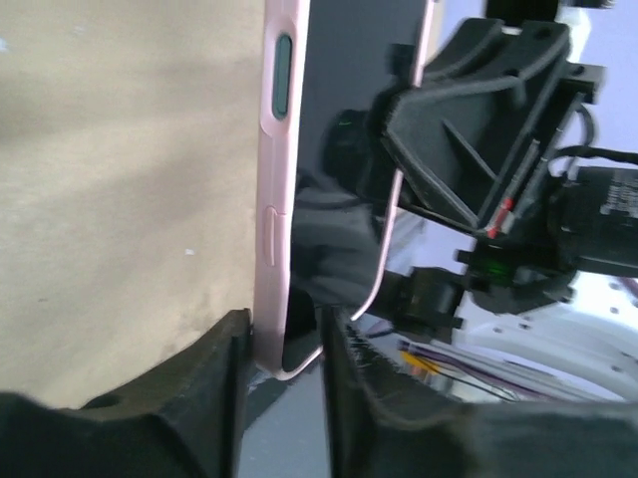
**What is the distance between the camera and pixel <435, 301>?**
49.6 cm from the camera.

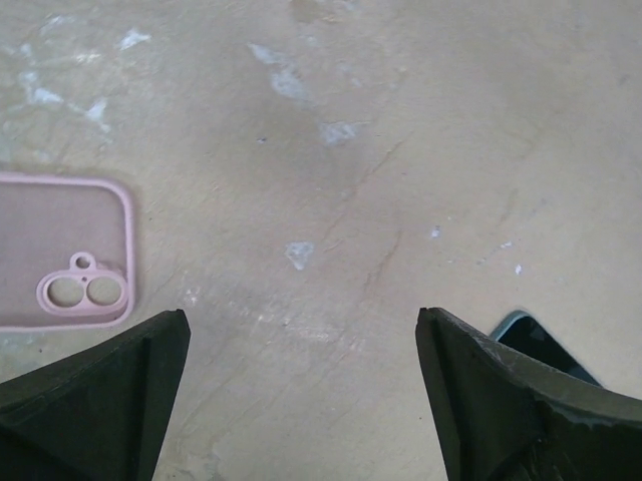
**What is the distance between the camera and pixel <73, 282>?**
21.9 cm from the camera.

